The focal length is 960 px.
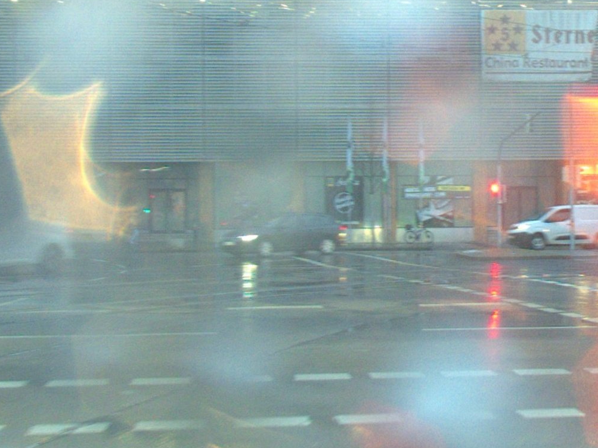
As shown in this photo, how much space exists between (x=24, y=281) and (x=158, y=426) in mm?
18949

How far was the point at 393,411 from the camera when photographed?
7.21 metres

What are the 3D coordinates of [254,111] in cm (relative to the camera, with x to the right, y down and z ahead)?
(-254, -627, 5660)

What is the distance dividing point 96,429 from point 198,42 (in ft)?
169

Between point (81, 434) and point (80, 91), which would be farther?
point (80, 91)

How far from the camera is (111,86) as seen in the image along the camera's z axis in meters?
57.2

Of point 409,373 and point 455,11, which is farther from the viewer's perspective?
point 455,11

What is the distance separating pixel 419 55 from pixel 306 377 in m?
49.0

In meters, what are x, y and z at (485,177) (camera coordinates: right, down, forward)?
(10.99, -2.60, 56.07)

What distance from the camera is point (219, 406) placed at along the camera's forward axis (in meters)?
7.63

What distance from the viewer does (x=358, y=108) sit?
56.0 metres

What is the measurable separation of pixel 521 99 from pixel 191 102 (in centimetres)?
1928

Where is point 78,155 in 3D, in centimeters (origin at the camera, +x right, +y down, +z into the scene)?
(-1258, -376, 5734)

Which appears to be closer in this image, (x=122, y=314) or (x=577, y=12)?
(x=122, y=314)

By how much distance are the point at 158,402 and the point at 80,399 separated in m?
0.74

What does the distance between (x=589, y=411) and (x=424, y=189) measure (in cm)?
4735

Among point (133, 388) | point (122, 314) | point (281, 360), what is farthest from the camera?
point (122, 314)

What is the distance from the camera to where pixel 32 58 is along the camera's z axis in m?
57.5

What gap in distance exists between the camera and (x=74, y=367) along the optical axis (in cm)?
935

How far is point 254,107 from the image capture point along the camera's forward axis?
56.6 m

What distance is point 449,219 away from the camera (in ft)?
185

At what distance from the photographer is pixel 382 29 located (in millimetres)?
55968

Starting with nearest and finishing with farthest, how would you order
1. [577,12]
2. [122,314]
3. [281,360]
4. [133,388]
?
[133,388] < [281,360] < [122,314] < [577,12]
